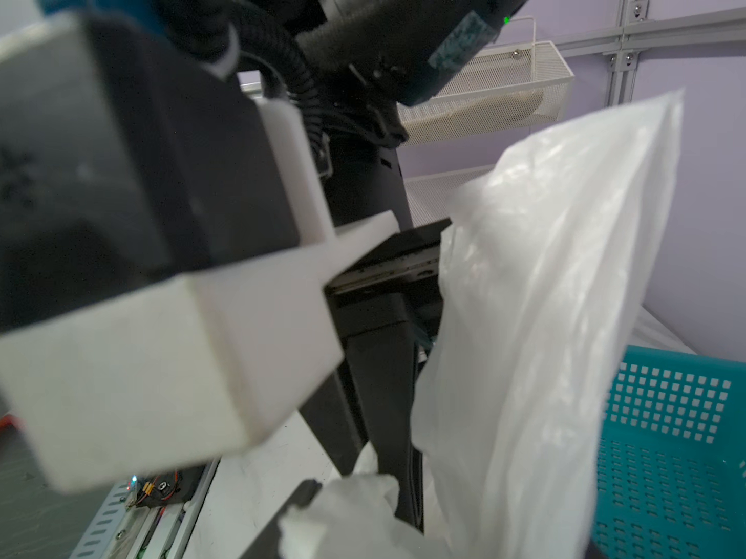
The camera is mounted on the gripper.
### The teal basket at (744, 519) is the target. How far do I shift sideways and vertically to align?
right by 32.1 cm, then down by 24.3 cm

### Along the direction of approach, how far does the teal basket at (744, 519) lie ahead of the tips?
approximately 14.2 cm

